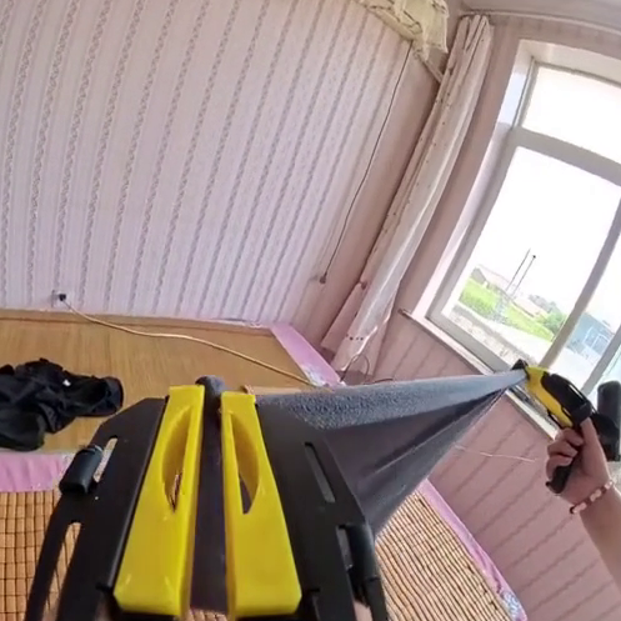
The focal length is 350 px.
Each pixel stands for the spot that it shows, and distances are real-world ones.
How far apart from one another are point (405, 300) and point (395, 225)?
52.5 cm

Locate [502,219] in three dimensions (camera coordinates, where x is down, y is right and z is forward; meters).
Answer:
(-0.664, 1.344, 2.311)

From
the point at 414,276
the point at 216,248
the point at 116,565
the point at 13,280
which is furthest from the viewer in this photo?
the point at 414,276

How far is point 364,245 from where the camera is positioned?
2.613 m

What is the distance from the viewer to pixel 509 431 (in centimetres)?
187.6

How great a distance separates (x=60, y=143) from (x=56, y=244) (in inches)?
20.33

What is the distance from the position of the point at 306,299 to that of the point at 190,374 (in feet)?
4.003

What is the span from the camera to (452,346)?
7.379ft

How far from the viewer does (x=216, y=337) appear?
1955 millimetres

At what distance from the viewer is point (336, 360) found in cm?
249.4

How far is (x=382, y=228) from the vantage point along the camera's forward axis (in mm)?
2598

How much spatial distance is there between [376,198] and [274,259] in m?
0.869

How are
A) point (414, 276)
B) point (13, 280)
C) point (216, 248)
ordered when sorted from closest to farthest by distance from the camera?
point (13, 280)
point (216, 248)
point (414, 276)

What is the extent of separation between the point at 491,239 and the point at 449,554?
1979 mm

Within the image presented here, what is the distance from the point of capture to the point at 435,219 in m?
2.452

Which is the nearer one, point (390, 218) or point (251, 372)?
point (251, 372)

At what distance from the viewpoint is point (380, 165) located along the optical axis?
237.2cm

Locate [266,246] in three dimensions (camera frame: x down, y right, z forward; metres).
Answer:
(-0.399, -0.258, 2.188)

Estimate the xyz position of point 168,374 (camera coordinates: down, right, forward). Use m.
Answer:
(0.276, -0.635, 1.470)

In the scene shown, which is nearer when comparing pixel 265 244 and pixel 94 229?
pixel 94 229

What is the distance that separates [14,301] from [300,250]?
1.754 metres

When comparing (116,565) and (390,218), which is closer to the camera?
(116,565)

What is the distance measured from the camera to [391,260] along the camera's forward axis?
7.963 ft
